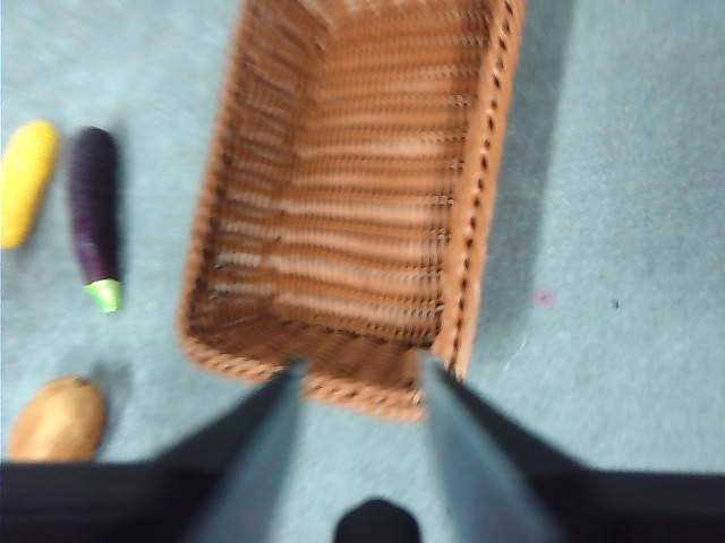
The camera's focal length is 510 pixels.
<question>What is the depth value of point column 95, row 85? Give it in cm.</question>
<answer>That's 49.6 cm.</answer>
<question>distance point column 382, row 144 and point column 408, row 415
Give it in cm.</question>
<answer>roughly 18.4 cm</answer>
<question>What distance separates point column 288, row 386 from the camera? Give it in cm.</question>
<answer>Around 10.6 cm.</answer>
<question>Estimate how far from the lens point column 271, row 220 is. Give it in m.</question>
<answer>Its depth is about 0.338 m.</answer>
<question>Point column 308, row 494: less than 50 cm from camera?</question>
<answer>Yep</answer>
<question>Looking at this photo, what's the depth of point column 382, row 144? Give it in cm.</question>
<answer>34.2 cm, roughly.</answer>
